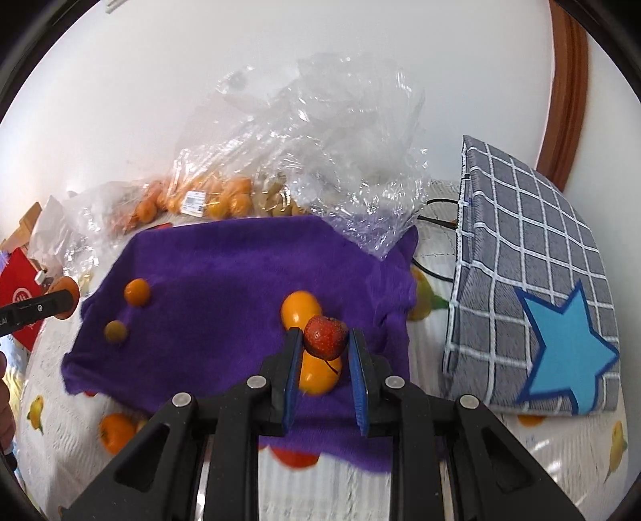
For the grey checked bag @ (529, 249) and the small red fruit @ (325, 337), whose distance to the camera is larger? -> grey checked bag
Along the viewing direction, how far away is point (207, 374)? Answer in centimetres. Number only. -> 17.6
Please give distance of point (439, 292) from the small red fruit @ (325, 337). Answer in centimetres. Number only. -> 15.9
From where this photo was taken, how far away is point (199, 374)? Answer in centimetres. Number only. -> 17.6
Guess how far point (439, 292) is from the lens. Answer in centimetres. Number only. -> 22.4
